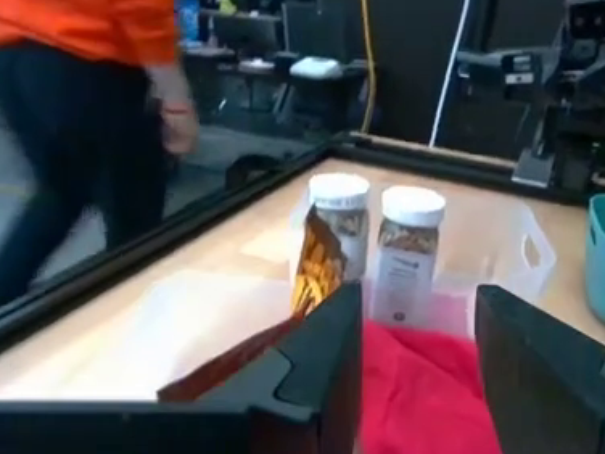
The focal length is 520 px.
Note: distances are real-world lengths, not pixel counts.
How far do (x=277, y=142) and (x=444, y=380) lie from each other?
3840 mm

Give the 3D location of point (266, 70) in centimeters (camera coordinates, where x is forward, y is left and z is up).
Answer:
(225.0, 15.0, 67.4)

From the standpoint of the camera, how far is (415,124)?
2.464 meters

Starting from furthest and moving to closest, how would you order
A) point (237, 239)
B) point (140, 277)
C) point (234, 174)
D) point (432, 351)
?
point (234, 174) > point (237, 239) > point (140, 277) > point (432, 351)

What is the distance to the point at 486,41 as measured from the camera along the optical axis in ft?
3.717

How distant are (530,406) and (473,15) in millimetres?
1216

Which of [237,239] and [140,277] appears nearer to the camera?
[140,277]

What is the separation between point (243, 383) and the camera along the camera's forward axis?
0.218ft

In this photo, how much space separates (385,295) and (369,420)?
0.111 meters

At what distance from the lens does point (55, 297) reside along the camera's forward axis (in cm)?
40.9

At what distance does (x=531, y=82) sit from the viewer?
1.806ft

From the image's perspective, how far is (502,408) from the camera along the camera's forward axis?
0.279 feet

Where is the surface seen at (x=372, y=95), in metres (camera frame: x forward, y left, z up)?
(2.588, -0.355, 0.660)

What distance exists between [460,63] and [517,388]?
47.13 inches

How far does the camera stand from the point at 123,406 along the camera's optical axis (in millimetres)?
38

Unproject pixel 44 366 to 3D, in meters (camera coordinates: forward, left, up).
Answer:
(0.367, 0.171, -0.093)

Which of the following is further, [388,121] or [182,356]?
[388,121]

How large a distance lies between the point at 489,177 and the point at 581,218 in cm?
13.9

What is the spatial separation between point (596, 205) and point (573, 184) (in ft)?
0.801

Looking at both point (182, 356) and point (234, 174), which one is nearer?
point (182, 356)

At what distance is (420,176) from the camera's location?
2.523ft

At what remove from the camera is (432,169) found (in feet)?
2.513

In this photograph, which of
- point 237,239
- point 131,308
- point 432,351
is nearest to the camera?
point 432,351
